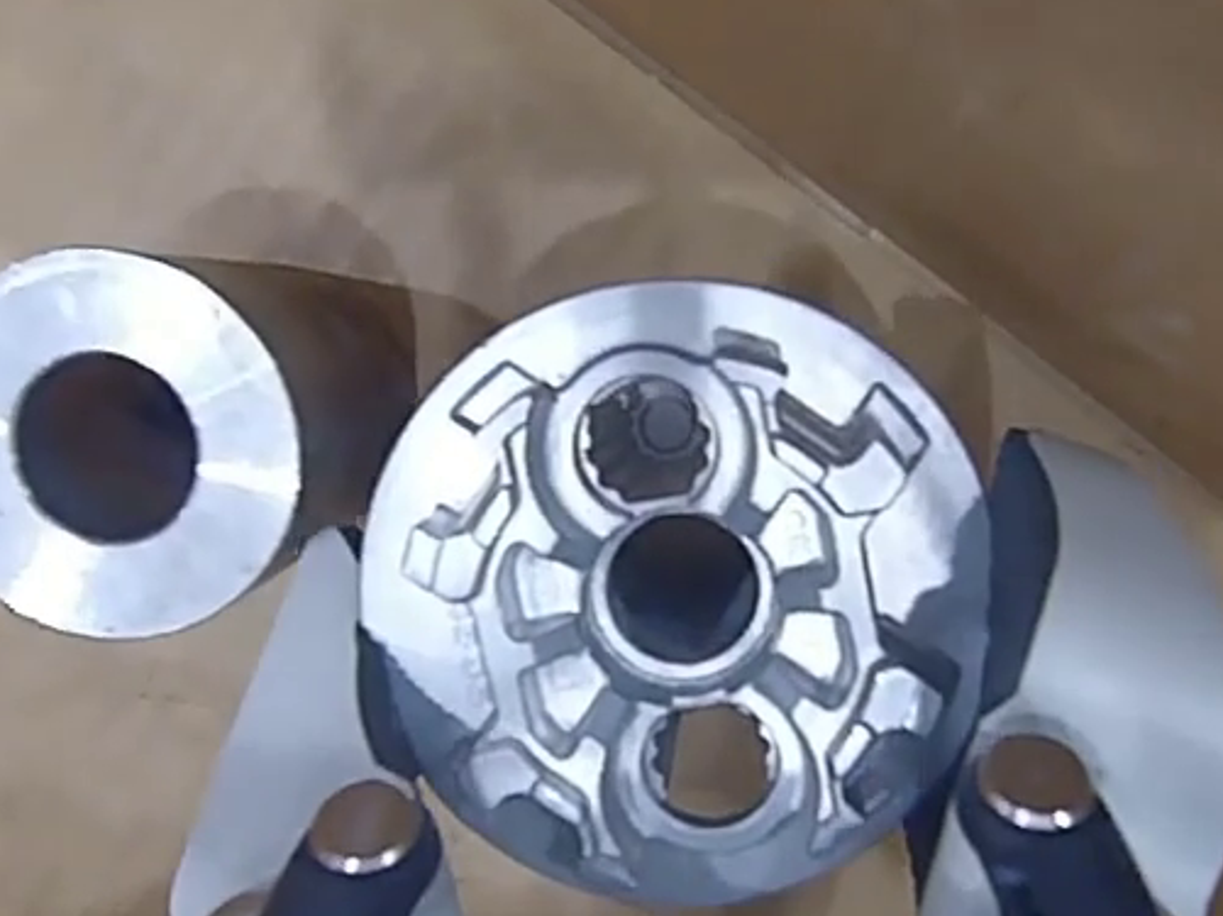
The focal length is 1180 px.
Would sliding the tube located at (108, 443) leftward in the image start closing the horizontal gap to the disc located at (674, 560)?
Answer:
No.
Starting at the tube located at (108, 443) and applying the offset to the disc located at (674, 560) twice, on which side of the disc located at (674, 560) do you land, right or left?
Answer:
Right.
